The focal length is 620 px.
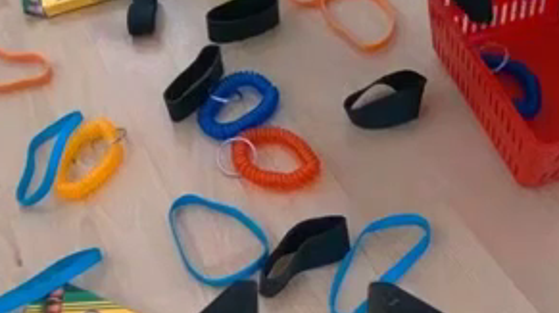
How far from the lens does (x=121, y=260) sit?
1.162 feet

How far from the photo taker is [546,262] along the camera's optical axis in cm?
33.4

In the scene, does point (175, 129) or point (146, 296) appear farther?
point (175, 129)

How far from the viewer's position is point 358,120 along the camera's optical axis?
392 millimetres

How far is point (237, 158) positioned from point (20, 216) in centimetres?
13.9

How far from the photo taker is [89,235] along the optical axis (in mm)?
366

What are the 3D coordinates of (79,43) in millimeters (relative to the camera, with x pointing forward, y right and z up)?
(473, -151, 85)

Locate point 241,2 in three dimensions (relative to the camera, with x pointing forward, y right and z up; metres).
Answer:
(0.459, -0.028, 0.110)

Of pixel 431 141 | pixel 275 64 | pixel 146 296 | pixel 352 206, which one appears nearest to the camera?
pixel 146 296

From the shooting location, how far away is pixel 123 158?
1.312ft

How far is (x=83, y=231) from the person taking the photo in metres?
0.37

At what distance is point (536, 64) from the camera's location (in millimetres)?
419

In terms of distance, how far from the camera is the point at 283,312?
12.85 inches

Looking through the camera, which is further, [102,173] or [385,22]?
[385,22]

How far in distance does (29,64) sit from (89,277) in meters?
0.20

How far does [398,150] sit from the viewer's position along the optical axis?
0.39 m

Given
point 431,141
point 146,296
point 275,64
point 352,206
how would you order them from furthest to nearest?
point 275,64, point 431,141, point 352,206, point 146,296

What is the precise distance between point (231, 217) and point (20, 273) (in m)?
0.13

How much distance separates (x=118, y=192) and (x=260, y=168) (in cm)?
8.9

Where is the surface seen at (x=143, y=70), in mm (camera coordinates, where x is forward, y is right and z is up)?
(449, -98, 61)

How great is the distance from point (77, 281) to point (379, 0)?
292 mm

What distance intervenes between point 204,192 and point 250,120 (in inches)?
2.29

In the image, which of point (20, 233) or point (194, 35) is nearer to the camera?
point (20, 233)
